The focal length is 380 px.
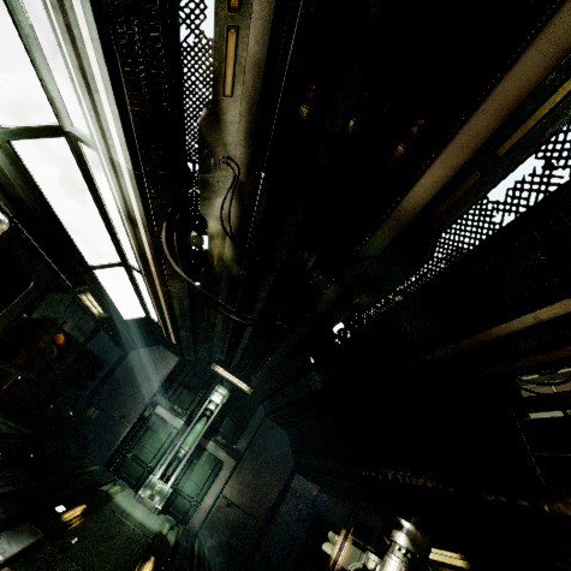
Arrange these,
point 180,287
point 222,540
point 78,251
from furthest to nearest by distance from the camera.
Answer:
point 222,540 → point 180,287 → point 78,251

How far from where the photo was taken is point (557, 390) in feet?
14.0

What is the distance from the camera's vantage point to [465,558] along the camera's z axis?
5.12 m

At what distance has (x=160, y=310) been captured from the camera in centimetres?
916

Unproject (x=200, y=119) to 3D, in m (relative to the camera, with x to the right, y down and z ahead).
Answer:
(-0.82, -1.57, 3.51)

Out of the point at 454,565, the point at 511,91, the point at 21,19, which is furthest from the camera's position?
the point at 454,565

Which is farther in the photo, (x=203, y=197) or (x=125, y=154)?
(x=203, y=197)

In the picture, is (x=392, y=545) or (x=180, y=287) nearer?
(x=392, y=545)

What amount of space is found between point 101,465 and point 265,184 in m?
11.7

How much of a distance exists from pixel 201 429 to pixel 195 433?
0.75 ft

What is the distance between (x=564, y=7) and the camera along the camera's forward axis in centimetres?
184

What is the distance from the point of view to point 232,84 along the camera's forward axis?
125 inches

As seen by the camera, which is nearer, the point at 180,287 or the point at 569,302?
the point at 569,302

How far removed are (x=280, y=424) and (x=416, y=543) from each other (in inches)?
347

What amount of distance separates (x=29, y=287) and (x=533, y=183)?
23.9 feet

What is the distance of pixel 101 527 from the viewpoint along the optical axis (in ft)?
25.0

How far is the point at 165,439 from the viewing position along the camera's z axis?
42.1 ft

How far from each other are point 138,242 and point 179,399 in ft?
29.1

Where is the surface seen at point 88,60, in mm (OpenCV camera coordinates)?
(-1612, -1827, 2942)

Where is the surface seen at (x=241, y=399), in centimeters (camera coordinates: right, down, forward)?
(-165, 400, 1377)

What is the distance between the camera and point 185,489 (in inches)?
490

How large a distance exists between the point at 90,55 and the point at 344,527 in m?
11.0

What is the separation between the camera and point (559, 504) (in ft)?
11.6
